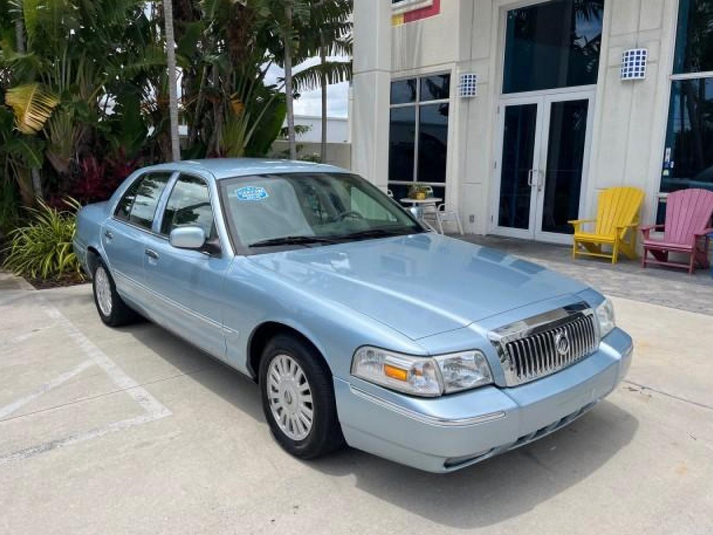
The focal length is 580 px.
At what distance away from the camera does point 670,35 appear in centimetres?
853

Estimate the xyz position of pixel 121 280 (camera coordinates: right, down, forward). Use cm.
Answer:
(-204, 12, 504)

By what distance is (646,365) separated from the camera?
4.66 meters

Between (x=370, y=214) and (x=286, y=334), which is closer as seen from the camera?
(x=286, y=334)

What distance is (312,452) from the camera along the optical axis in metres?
3.09

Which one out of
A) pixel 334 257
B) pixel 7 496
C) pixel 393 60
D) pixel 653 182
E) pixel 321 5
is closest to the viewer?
pixel 7 496

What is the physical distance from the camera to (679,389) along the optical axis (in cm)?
421

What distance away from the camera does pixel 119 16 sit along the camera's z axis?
27.2 feet

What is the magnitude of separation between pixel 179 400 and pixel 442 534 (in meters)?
2.13

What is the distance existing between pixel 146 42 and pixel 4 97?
7.76 ft

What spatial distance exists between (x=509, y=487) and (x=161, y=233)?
307 centimetres

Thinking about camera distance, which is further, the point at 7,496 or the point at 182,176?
the point at 182,176

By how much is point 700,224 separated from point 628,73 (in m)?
2.54

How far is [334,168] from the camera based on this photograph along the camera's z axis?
16.1 feet

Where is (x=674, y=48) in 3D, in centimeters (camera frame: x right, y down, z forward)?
(464, -319, 857)

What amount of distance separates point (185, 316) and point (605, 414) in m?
2.88

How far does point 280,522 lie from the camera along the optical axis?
2.70 meters

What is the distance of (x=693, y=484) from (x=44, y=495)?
3.32m

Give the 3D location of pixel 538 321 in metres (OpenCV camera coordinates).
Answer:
(0.91, 0.27, 2.93)

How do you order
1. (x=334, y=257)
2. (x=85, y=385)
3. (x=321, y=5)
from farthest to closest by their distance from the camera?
(x=321, y=5) → (x=85, y=385) → (x=334, y=257)

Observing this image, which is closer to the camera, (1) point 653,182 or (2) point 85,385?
(2) point 85,385

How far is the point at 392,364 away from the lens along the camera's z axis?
2.63 m

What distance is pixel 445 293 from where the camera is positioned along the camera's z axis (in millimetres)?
3091
